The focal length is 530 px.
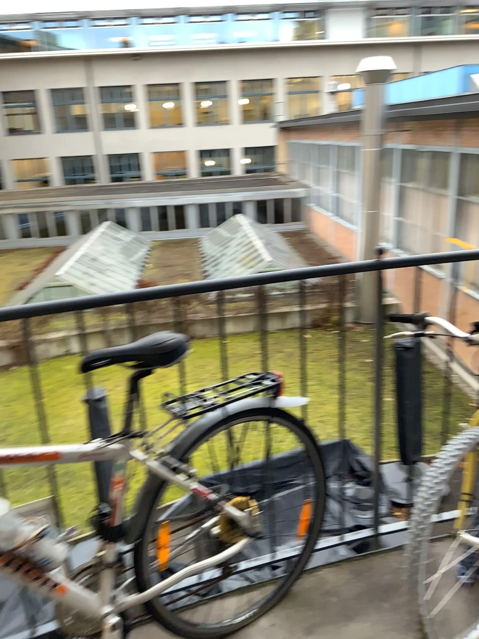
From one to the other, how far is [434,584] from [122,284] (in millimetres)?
1262

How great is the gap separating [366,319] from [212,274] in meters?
0.51

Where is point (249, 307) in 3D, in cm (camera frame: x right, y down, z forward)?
(3, -2, 154)

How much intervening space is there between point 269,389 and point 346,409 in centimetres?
32

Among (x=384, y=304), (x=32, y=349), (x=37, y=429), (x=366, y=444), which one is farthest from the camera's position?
(x=366, y=444)

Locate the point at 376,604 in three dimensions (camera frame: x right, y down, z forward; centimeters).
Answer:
(42, 89, 162)

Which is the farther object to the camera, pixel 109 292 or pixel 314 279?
pixel 314 279

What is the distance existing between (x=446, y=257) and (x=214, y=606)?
1295 mm

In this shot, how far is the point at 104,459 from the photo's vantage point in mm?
1290

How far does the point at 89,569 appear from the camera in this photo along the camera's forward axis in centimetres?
135

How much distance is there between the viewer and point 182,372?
147cm

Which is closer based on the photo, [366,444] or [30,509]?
[30,509]

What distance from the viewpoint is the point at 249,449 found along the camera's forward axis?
5.36 feet

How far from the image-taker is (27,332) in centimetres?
132

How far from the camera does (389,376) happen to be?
1.71 m

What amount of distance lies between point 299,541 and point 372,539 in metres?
0.26

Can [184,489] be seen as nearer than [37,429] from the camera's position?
No

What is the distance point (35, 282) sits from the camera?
140 centimetres

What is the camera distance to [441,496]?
1904 millimetres

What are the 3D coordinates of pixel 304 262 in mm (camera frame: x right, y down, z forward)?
(210, -161, 1696)

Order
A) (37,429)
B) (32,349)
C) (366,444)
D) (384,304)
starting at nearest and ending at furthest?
(37,429) → (32,349) → (384,304) → (366,444)

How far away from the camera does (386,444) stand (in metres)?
1.79

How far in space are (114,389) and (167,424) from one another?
19 cm
